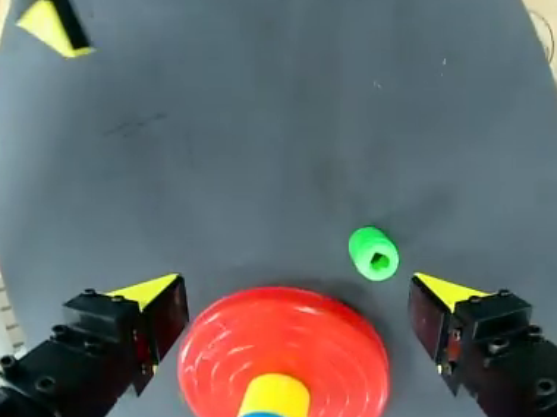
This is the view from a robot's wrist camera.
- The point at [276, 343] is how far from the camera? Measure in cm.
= 20.8
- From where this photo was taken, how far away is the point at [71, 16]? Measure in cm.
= 10.5
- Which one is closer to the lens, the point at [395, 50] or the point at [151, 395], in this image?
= point at [395, 50]
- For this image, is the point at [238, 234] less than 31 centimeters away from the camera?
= Yes.
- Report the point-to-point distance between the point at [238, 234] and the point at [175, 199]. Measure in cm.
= 5.9
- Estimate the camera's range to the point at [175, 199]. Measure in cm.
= 24.0
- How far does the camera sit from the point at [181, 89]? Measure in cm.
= 23.5
